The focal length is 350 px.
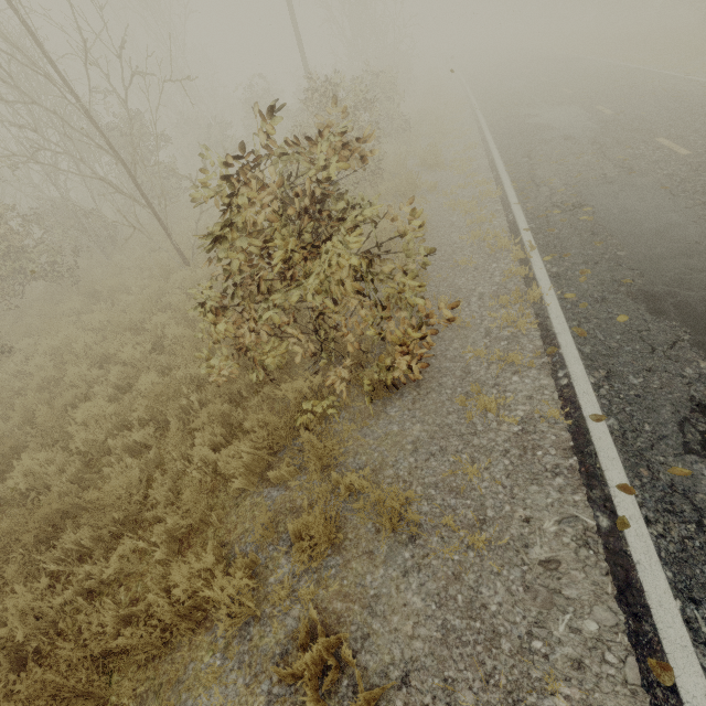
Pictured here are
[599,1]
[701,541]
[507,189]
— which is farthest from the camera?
[599,1]

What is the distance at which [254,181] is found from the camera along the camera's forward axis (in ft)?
11.7

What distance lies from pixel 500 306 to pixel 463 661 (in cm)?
462

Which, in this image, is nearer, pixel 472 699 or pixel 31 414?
pixel 472 699

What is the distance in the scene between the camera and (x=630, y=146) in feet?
29.1

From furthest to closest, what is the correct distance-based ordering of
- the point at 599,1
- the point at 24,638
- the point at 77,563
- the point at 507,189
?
the point at 599,1 > the point at 507,189 > the point at 77,563 > the point at 24,638

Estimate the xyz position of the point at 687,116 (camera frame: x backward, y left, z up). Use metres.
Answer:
(-9.66, -9.16, 6.47)

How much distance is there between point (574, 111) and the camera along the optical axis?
1260 centimetres

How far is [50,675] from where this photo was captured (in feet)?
9.20

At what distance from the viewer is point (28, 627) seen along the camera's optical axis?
133 inches

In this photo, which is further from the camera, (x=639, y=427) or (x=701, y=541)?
(x=639, y=427)

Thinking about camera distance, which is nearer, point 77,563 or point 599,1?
point 77,563

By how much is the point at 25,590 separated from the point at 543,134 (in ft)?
51.5

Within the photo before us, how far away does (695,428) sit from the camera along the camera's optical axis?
11.0ft

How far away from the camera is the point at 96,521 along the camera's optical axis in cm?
411

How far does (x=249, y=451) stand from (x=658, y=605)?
397 cm

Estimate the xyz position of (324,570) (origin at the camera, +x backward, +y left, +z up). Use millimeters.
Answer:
(-3348, 267, -2066)

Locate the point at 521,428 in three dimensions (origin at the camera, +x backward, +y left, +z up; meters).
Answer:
(-3.98, -1.90, -0.85)

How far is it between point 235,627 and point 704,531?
3.99 meters

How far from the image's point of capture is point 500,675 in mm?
2555

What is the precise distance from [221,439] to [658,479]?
479 cm

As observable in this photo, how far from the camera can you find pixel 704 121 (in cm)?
908
